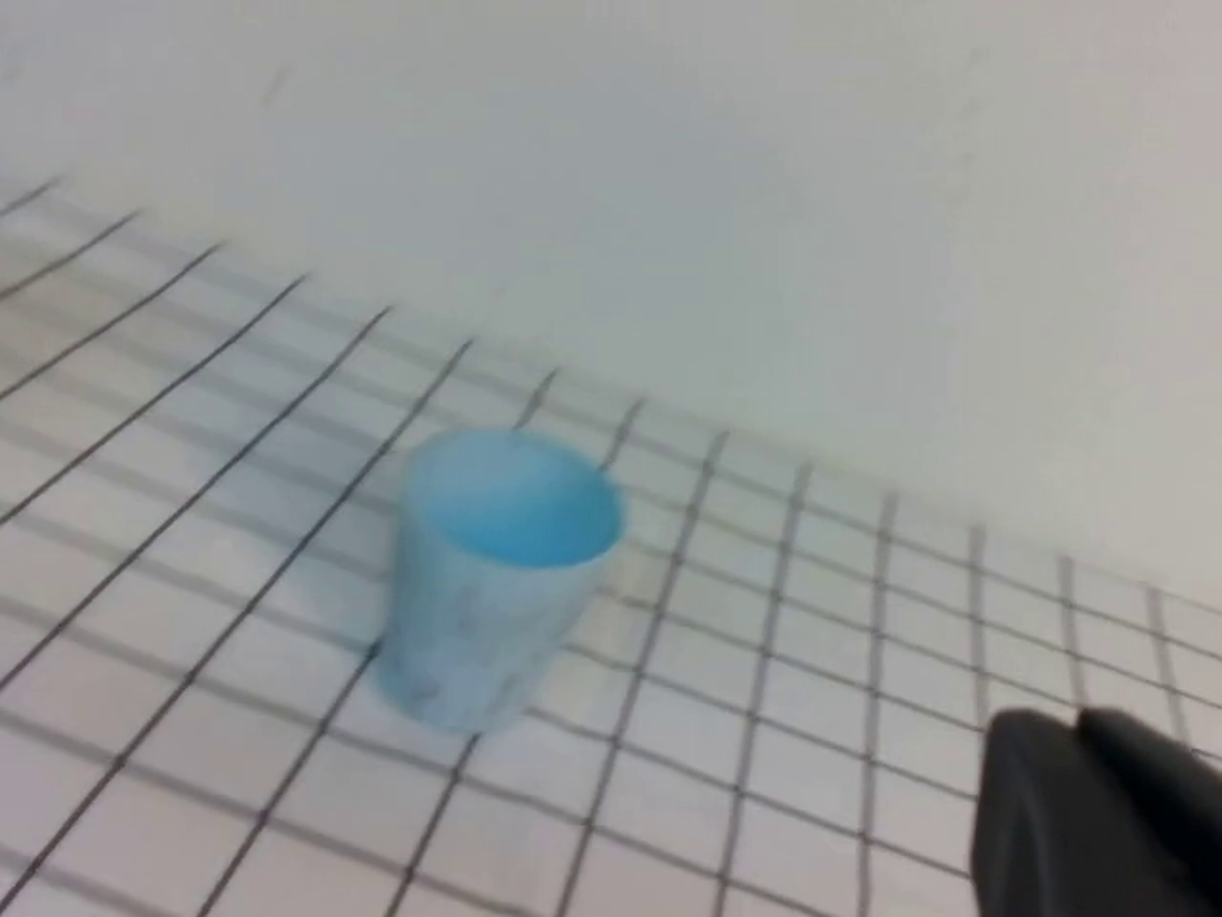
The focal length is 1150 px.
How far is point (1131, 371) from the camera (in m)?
0.571
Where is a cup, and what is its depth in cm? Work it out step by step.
Position in the image: (510, 524)
Endpoints: (480, 730), (524, 431)
Apparent span = √((524 − 480)² + (730 − 431)²) = 302 px
Real span ≈ 10.7 cm
Depth = focal length × real span ÷ apparent span = 1150 × 10.7 ÷ 302 = 40.7 cm
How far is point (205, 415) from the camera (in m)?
0.515
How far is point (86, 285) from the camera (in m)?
0.568
